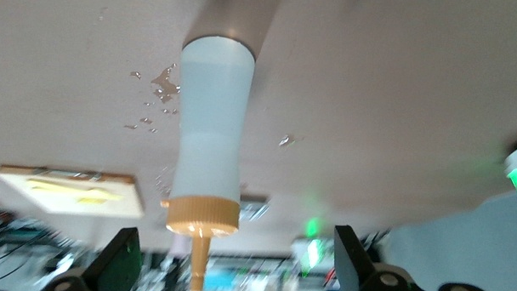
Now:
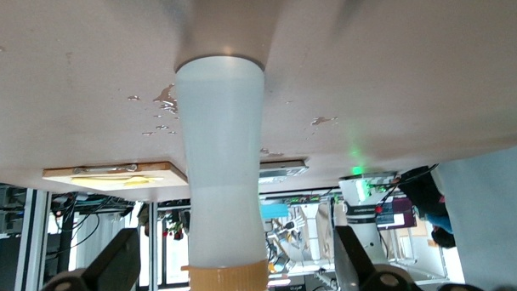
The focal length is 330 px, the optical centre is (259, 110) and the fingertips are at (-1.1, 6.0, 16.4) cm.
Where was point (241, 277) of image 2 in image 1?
[216, 210]
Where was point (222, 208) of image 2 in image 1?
[209, 150]
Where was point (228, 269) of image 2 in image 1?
[206, 197]
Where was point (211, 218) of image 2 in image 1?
[198, 157]
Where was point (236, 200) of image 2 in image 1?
[222, 147]
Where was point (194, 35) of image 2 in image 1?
[209, 10]
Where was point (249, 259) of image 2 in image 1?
[225, 195]
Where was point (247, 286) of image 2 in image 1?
[219, 217]
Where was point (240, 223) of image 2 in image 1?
[222, 166]
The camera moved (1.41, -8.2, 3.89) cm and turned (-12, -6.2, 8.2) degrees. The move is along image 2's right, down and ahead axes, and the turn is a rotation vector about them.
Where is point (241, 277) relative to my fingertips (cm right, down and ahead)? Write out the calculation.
Same point in image 1: (216, 210)
Lens distortion: small
Without the rotation = (216, 210) rotated by (12, 6.2, -8.2) degrees = (262, 140)
Parallax in y = 140 − 277 = -137 px
Pixels from centre = 140 − 110 = 30 px
Depth = (focal length × move down − pixels from centre × move ahead) / parallax = (330 × (-8.2) − 30 × 3.89) / (-137) = (-2706 − 116.7) / (-137) = -2822.7 / (-137) = 20.6 cm
Right of the camera = (x − centre x) × depth / focal length = (241 − 259) × 20.6 / 330 = -1.1 cm
Down from the camera = (y − centre y) × depth / focal length = (277 − 110) × 20.6 / 330 = 10.4 cm
Offset = (right, down, depth) − fingertips = (-1.1, 10.4, 20.6) − (-1.1, 6.0, 16.4) = (0.0, 4.4, 4.2) cm
Between the fingers? no
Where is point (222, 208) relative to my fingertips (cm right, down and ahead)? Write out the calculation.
Same point in image 1: (209, 150)
Lens distortion: small
Without the rotation = (209, 150) rotated by (12, 6.2, -8.2) degrees = (246, 85)
Parallax in y = 85 − 208 = -123 px
Pixels from centre = 85 − 110 = -25 px
Depth = (focal length × move down − pixels from centre × move ahead) / parallax = (330 × (-8.2) − (-25) × 3.89) / (-123) = (-2706 − (-97.25)) / (-123) = -2608.75 / (-123) = 21.2 cm
Right of the camera = (x − centre x) × depth / focal length = (222 − 259) × 21.2 / 330 = -2.4 cm
Down from the camera = (y − centre y) × depth / focal length = (208 − 110) × 21.2 / 330 = 6.3 cm
Offset = (right, down, depth) − fingertips = (-2.4, 6.3, 21.2) − (-1.1, 6.0, 16.4) = (-1.3, 0.3, 4.8) cm
Between the fingers? no
